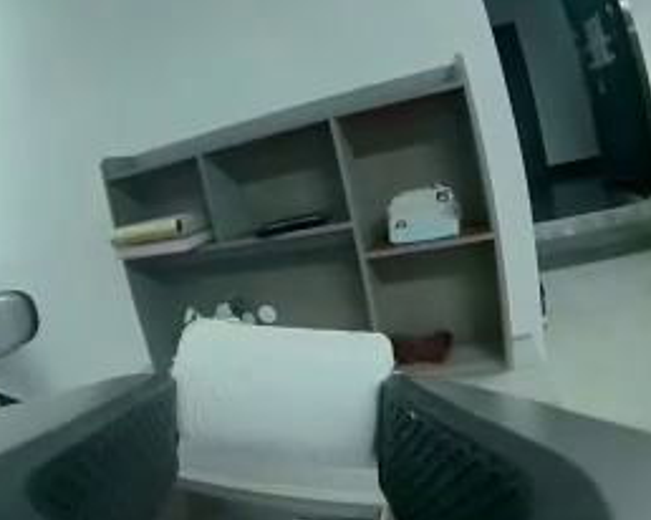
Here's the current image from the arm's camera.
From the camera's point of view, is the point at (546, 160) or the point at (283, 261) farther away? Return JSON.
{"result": "point at (546, 160)"}
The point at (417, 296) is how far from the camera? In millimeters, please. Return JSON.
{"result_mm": 841}
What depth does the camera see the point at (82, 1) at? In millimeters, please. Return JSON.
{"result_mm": 811}
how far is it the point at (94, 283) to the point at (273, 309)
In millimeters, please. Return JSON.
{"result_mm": 599}
